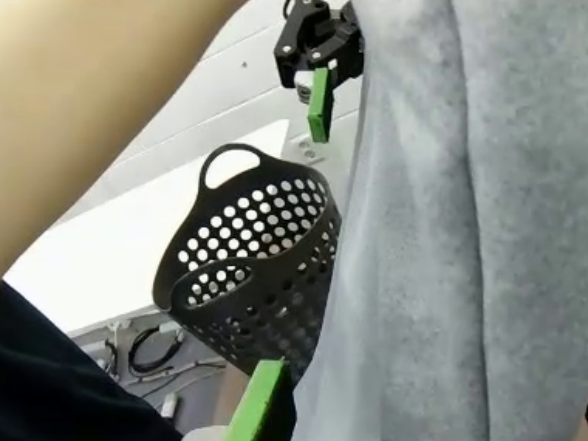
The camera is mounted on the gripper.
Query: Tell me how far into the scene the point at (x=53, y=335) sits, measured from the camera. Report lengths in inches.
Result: 24.3 in
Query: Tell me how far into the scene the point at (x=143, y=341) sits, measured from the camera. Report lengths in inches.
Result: 102.3 in
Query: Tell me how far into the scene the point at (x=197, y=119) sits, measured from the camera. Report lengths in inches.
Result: 73.4 in
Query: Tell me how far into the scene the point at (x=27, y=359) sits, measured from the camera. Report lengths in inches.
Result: 21.3 in
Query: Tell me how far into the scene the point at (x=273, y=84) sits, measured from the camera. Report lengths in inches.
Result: 69.2 in
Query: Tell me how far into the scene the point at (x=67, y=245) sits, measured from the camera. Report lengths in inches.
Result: 58.4 in
